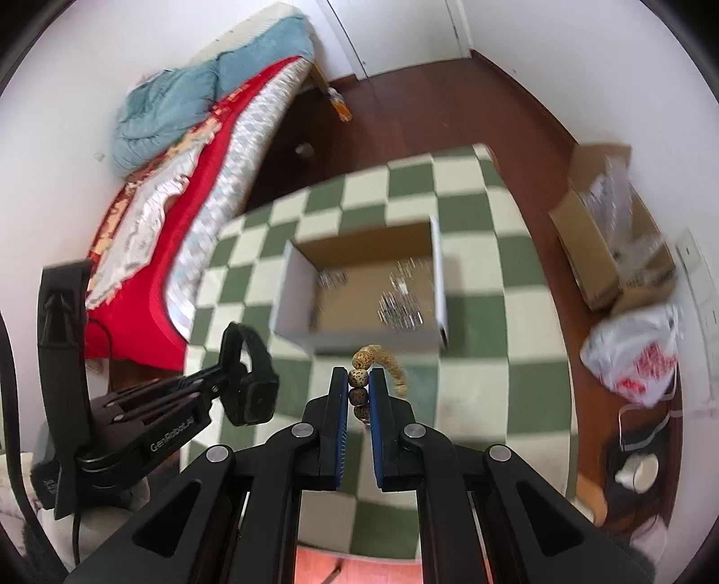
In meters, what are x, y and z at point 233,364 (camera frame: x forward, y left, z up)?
(0.197, 0.096, -0.046)

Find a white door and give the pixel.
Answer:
(396, 32)

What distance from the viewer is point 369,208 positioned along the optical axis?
0.41 metres

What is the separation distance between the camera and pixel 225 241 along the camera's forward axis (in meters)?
0.53

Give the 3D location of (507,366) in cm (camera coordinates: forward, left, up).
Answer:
(25.6, -15.7, -6.4)

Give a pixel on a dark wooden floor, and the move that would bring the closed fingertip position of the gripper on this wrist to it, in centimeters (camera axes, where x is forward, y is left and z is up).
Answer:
[427, 117], offset (103.3, -36.1, 100.9)

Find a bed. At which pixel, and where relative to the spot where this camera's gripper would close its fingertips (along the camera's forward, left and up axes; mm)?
(179, 179), offset (552, 568, 437)

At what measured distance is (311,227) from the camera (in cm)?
44.1

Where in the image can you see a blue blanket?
(179,94)

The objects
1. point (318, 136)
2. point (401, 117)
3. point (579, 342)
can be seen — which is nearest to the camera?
point (579, 342)

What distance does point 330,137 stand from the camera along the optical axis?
4.493 feet

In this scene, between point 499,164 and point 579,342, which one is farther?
point 499,164

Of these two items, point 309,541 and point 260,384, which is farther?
point 309,541

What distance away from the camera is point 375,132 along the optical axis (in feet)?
4.08

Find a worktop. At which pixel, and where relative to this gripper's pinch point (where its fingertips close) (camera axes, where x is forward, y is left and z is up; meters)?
(494,279), offset (0.167, -0.159, 0.067)

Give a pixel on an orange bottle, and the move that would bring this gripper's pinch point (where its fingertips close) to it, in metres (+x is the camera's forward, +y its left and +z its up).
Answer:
(341, 105), offset (1.180, 0.096, 1.202)

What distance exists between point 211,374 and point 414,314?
0.23m

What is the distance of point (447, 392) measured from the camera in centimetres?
26.9

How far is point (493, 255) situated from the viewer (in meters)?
0.31

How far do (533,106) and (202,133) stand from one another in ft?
5.52

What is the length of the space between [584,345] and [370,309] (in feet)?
2.08

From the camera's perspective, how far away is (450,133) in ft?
3.46

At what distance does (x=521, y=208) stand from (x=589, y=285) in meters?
0.40
